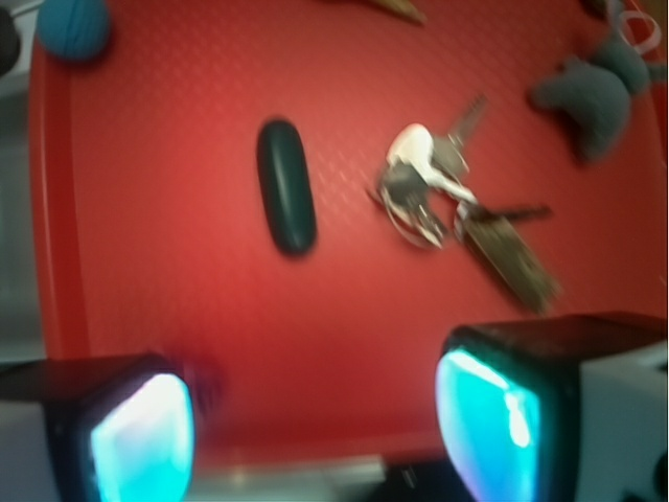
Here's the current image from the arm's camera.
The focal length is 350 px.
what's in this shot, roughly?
A robot gripper's two glowing blue-green fingertips hang over a red tray holding a bunch of keys, a dark green rounded object, a grey toy and a blue ball.
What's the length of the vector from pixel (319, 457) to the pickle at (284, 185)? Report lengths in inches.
5.9 in
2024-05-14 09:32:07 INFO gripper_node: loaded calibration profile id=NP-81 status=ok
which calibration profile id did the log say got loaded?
The log says profile NP-81 was loaded.
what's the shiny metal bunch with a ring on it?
A set of keys
